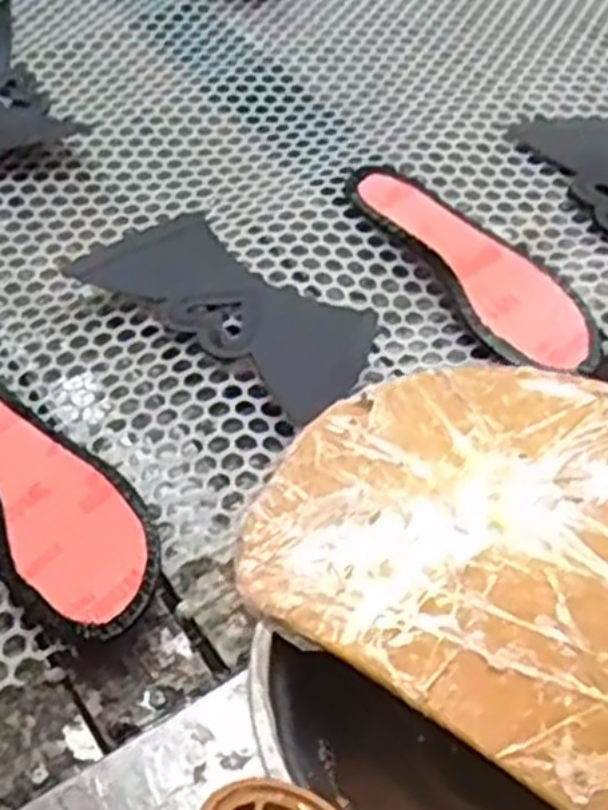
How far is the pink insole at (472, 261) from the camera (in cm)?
63.8
